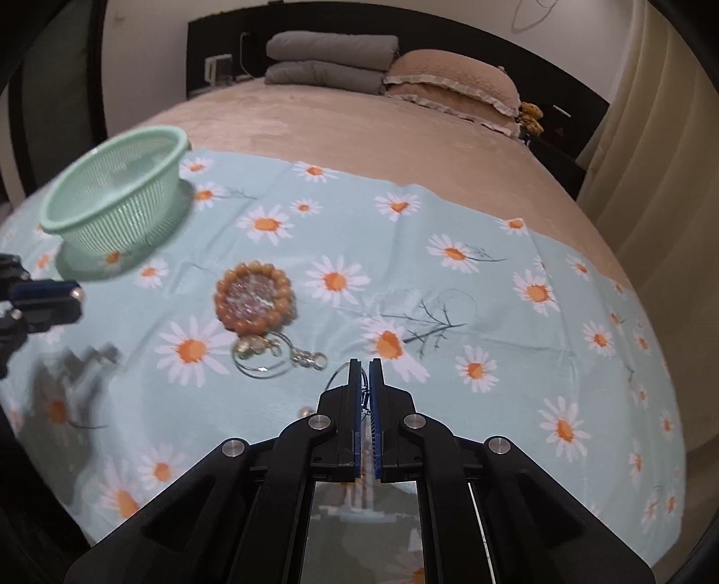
With the spot at 141,218 set to zero depth, the spot at 228,83 sits at 100.4 centimeters.
The depth of the spot at 203,206 is 27.2 centimeters.
The distance from the camera to the spot at 153,269 is 20.7 centimeters.
The picture puts the spot at 149,378 at a depth of 14.7 centimeters.
From where the picture was taken, the spot at 479,218 is about 34.5 centimeters away.
From the look of it, the spot at 331,120 is 55.7 centimeters from the camera.
